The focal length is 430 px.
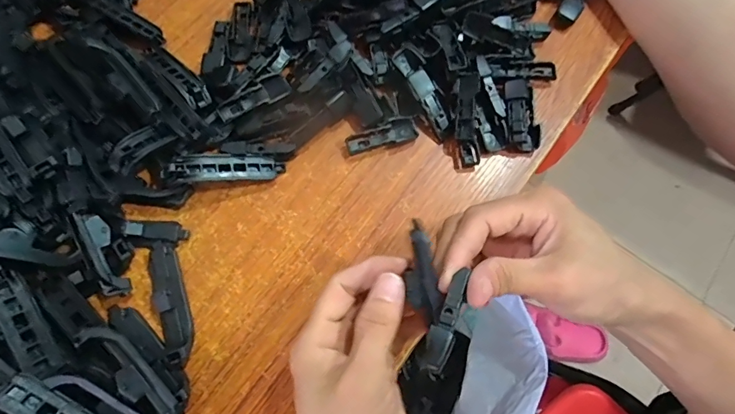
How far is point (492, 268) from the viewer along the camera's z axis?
211mm

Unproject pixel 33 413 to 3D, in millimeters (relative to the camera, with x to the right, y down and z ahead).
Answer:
(-172, 106, 220)

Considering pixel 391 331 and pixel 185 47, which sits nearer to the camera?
pixel 391 331

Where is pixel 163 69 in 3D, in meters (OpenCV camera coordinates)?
(-0.143, -0.096, 0.299)

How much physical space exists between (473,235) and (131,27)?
289mm

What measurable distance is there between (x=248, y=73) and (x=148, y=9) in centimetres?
10.6

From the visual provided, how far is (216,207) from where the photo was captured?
0.29 metres

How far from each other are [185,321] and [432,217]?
0.562 ft

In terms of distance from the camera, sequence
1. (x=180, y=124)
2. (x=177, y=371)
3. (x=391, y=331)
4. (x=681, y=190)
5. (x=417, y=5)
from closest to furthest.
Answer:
(x=391, y=331)
(x=177, y=371)
(x=180, y=124)
(x=417, y=5)
(x=681, y=190)

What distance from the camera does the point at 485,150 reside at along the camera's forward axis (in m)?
0.30

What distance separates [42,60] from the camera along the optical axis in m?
0.28

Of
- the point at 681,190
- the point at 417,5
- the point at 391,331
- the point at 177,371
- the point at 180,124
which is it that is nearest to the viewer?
the point at 391,331

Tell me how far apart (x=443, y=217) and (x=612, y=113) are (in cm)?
93.0

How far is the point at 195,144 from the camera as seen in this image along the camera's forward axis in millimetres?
288

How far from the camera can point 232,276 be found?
27.9cm

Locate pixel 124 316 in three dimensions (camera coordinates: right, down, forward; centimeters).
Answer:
(-15.1, 6.8, 26.5)

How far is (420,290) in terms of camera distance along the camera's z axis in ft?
0.72

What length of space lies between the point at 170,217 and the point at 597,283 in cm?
26.0

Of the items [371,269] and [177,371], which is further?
[177,371]

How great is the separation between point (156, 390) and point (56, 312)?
0.08 m

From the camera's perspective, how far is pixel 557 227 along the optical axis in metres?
0.21

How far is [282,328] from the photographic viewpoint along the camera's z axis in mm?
271
